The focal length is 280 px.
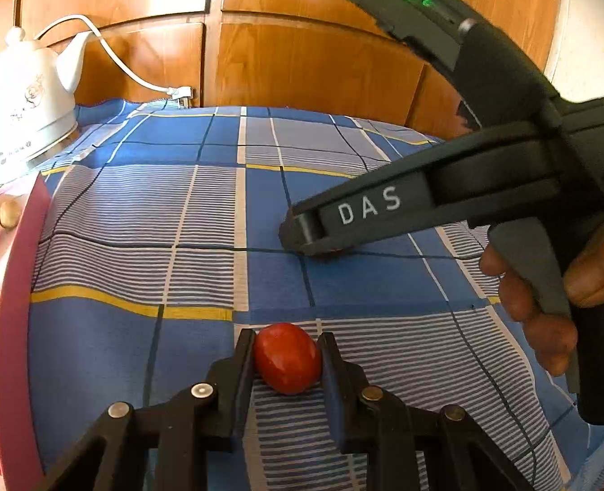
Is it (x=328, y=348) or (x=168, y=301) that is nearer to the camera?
(x=328, y=348)

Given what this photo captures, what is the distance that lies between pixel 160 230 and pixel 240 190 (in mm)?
75

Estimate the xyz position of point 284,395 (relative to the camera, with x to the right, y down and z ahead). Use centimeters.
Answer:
(-0.7, 6.1, 10.2)

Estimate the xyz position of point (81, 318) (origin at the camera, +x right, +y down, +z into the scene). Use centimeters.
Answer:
(-10.2, 3.2, 9.5)

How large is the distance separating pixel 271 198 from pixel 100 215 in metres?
0.131

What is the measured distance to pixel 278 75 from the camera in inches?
15.45

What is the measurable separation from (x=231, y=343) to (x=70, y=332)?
0.080 m

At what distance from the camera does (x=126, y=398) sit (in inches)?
3.13

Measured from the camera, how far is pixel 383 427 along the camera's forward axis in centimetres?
6.1

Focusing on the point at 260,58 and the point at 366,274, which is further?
the point at 260,58

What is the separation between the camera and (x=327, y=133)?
344 millimetres

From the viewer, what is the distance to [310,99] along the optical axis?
1.418 feet

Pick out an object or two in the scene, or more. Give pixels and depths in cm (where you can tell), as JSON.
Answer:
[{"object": "white kettle", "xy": [17, 102]}, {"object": "red tomato", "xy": [286, 356], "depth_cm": 9.9}]

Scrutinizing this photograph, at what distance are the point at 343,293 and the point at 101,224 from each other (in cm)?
16.4

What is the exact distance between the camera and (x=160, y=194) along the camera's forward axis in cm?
18.8

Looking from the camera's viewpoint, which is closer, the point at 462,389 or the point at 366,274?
the point at 462,389

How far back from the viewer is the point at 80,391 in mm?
74

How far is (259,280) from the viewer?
148mm
